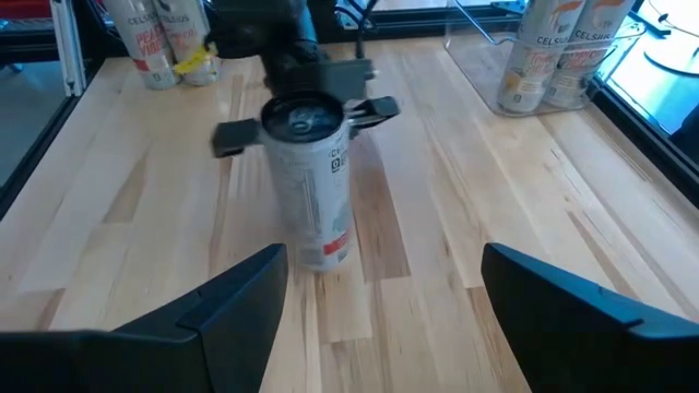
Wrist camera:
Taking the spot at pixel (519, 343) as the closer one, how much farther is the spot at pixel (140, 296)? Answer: 22.2 centimetres, approximately.
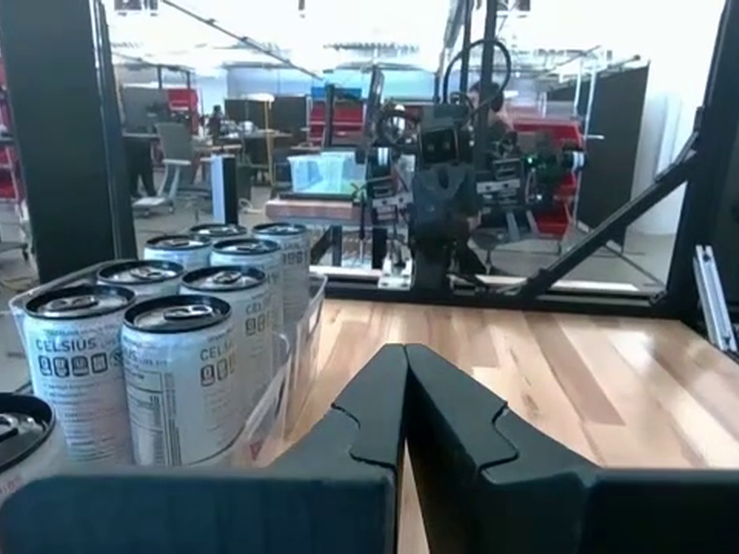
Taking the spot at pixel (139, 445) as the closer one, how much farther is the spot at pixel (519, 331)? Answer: 40.6 centimetres, approximately.
